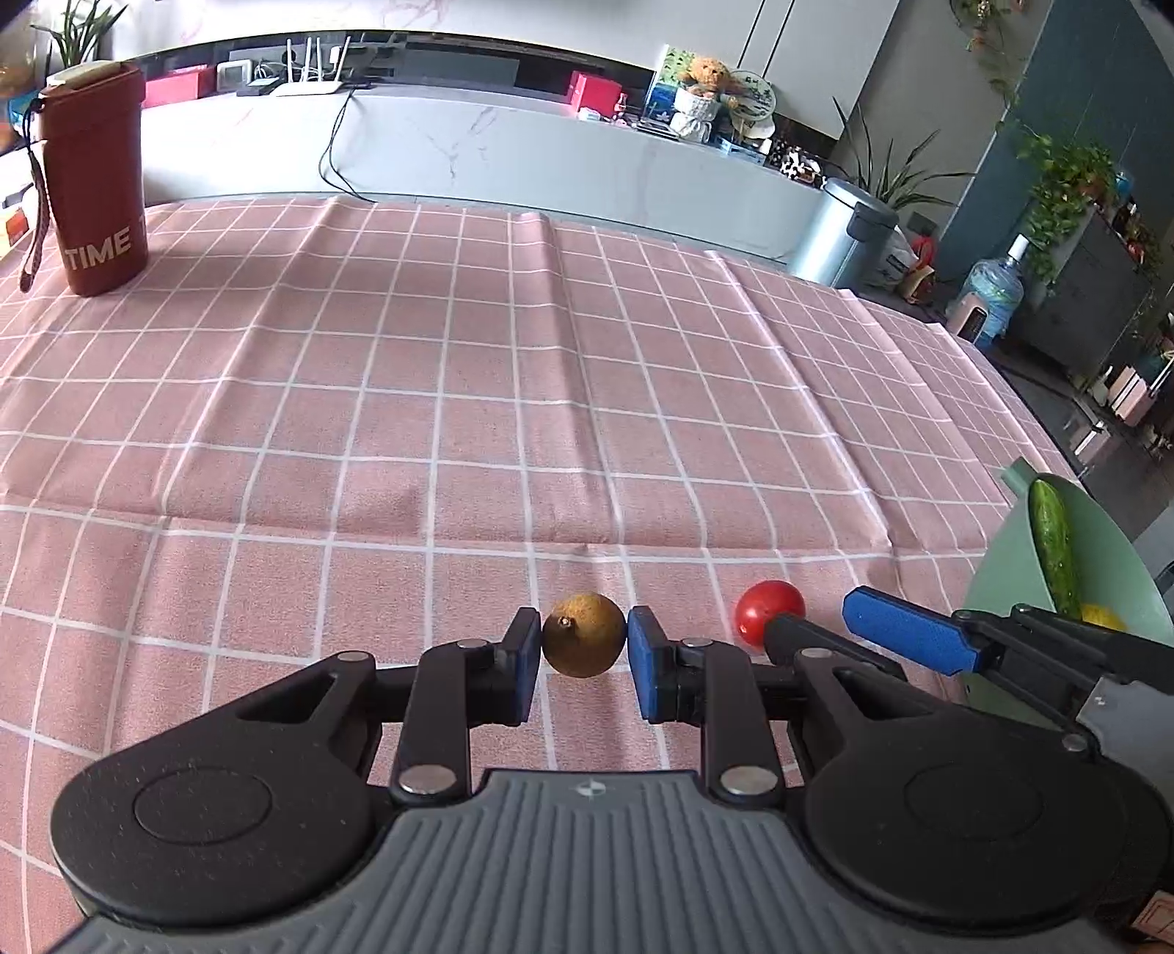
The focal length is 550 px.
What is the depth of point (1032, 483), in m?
0.214
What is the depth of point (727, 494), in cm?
26.5
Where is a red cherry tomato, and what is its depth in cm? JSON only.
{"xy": [772, 597], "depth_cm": 20.4}
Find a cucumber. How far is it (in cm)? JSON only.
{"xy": [1049, 518], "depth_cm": 20.5}
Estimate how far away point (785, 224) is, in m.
1.650
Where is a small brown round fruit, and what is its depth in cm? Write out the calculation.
Position in the image: (585, 630)
Endpoints: (583, 594), (583, 677)
Apparent size = 677 - 594 = 83 px
True size ≈ 2.4 cm
Distance = focal length * true size / apparent size = 550 * 2.4 / 83 = 15.9 cm
